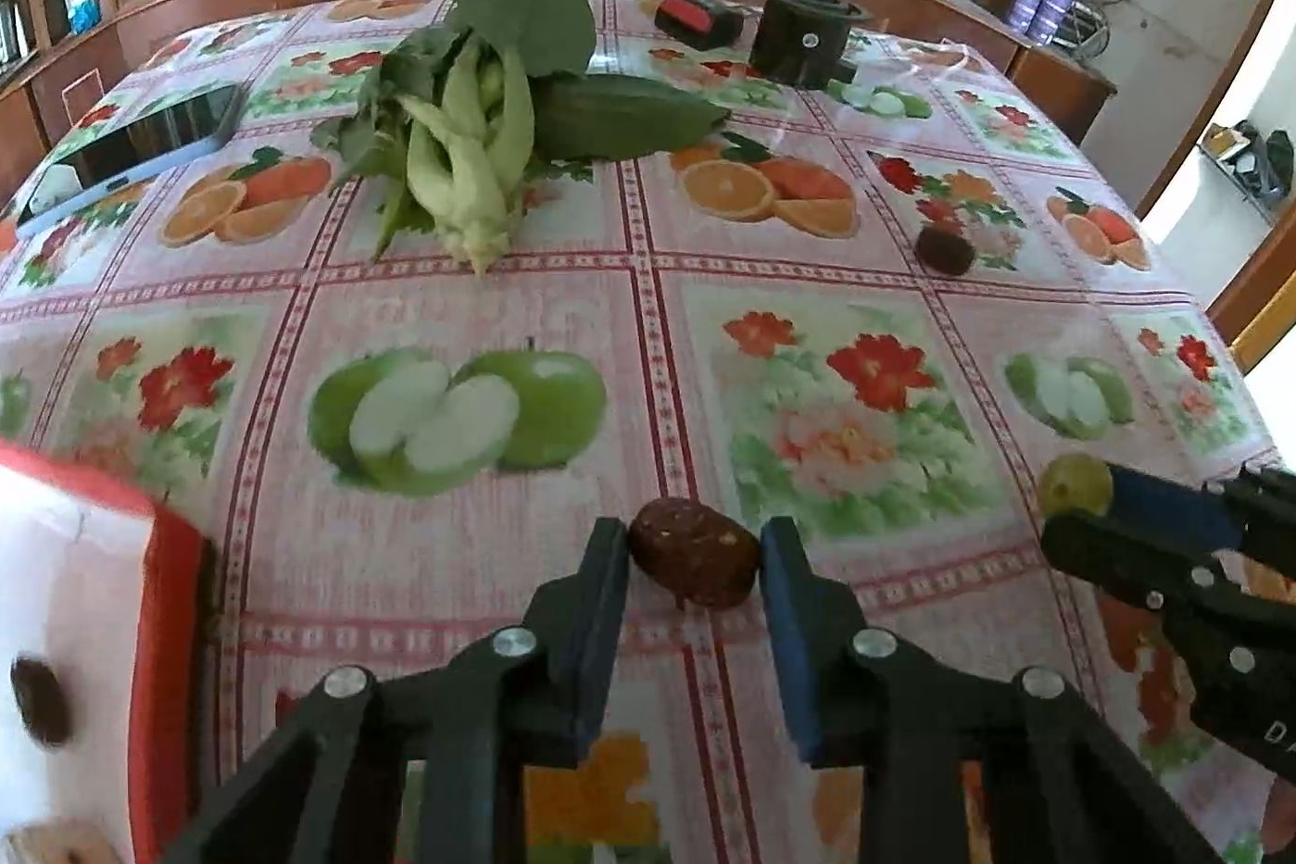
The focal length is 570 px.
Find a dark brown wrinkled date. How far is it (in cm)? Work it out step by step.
Pixel: (686, 544)
Edges: (672, 592), (713, 510)
Apparent span = √((713 - 672)² + (592 - 510)²) = 92 px
Physical span ≈ 2.0 cm
Depth = focal length · physical span / apparent span = 570 · 2.0 / 92 = 12.4 cm
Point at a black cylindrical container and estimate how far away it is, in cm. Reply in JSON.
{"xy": [804, 27], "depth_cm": 29.4}
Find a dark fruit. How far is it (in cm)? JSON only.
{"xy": [949, 252], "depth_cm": 22.5}
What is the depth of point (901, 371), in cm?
19.0
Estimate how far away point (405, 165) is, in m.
0.174
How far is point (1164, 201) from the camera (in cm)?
85.6
